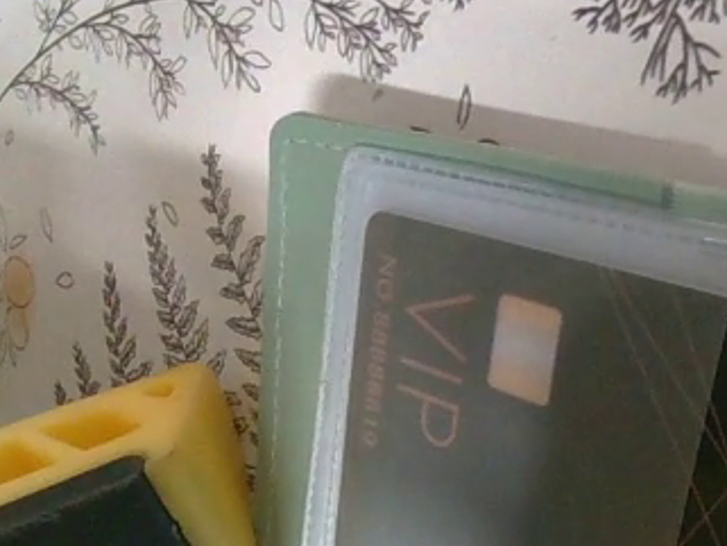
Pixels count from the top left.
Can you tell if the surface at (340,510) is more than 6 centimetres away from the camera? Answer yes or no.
yes

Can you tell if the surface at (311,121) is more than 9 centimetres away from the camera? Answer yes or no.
yes

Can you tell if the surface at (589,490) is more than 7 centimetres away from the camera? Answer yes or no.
yes

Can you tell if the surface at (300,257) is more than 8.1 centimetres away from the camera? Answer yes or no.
yes

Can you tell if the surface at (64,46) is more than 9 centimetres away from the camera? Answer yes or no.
yes

